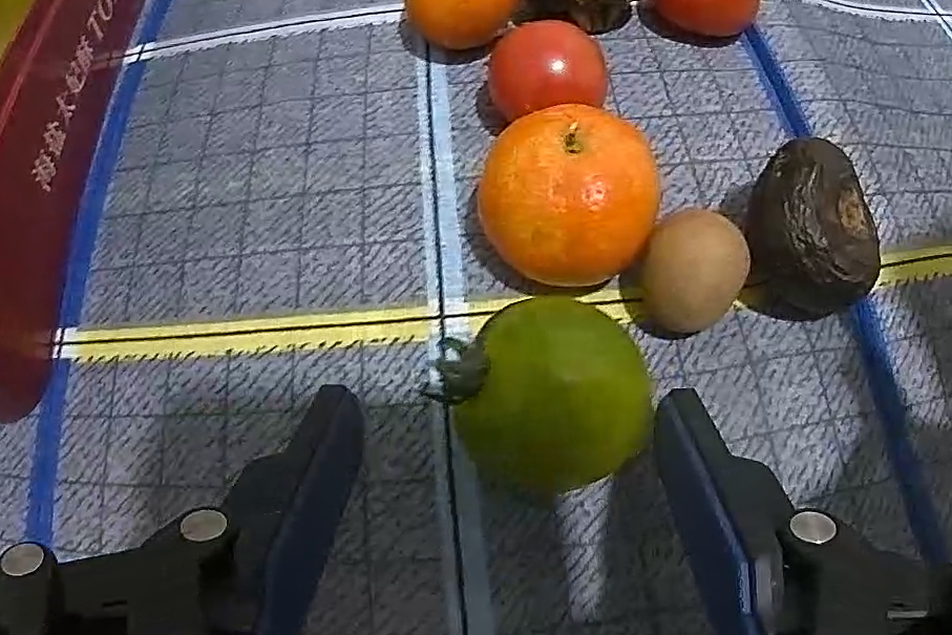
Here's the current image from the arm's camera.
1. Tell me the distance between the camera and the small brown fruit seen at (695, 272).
129 mm
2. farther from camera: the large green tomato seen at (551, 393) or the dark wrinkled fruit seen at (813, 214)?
The dark wrinkled fruit
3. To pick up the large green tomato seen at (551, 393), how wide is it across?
35 mm
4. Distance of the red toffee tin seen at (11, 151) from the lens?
126 mm
